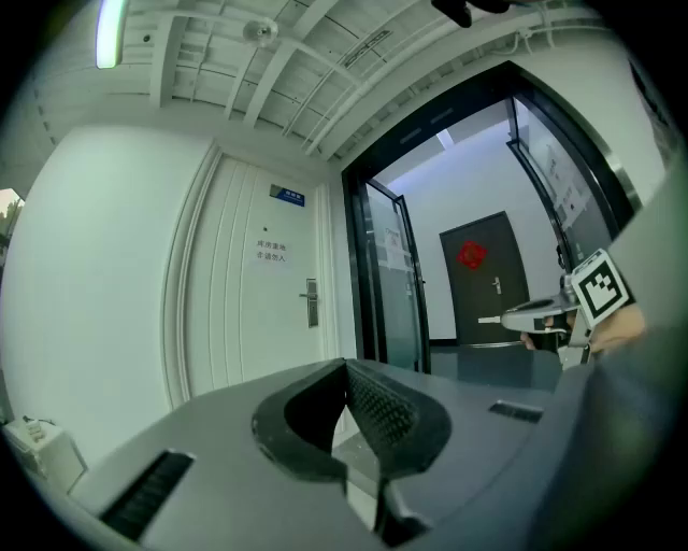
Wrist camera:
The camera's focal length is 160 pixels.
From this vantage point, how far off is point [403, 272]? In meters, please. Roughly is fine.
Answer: Roughly 1.69 meters.
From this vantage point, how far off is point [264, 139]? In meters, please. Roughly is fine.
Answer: Roughly 1.17 meters.
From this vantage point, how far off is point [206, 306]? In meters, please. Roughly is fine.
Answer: Roughly 0.70 meters.
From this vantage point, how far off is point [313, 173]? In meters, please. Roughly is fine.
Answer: Roughly 1.46 meters.
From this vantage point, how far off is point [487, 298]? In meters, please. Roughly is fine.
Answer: Roughly 2.76 meters.
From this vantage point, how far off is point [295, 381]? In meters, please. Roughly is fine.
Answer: Roughly 0.07 meters.
